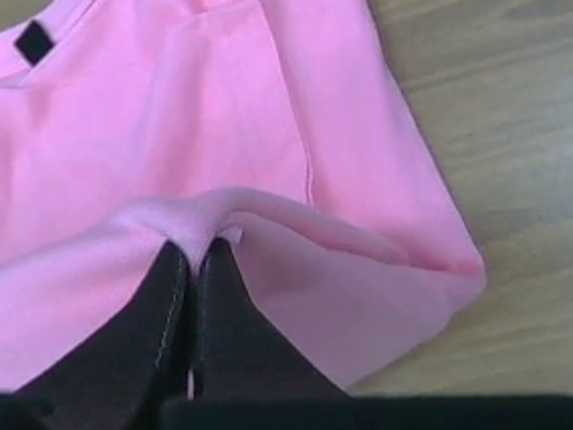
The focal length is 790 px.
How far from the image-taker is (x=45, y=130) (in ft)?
1.124

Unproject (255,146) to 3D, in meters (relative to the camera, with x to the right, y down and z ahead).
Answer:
(-0.013, -0.027, 0.311)

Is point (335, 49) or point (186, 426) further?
point (335, 49)

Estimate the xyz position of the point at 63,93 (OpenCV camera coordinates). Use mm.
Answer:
(-99, -54, 343)

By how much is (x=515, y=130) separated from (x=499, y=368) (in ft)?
0.285

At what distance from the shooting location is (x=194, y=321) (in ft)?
0.360

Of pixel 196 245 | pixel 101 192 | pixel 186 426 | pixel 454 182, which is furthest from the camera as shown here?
pixel 101 192

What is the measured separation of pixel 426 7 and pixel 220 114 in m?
0.090

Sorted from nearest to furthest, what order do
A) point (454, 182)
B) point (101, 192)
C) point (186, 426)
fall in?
point (186, 426) → point (454, 182) → point (101, 192)

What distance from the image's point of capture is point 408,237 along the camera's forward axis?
29.8cm

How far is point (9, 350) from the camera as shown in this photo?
16.9 centimetres

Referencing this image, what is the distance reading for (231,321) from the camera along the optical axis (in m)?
0.103

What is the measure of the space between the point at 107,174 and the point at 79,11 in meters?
0.075

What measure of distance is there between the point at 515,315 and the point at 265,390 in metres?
0.232

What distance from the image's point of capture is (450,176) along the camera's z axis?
0.302 metres

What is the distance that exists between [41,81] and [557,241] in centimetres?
22.4

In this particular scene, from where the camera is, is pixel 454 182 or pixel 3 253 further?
pixel 3 253

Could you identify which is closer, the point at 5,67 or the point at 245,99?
the point at 245,99

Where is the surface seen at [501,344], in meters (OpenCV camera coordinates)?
(0.077, 0.046, 0.298)

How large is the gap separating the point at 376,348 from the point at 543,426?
0.247 metres

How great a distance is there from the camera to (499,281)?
29.8 centimetres

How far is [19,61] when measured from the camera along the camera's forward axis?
35.2 cm

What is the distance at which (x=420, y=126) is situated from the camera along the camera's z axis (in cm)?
30.6
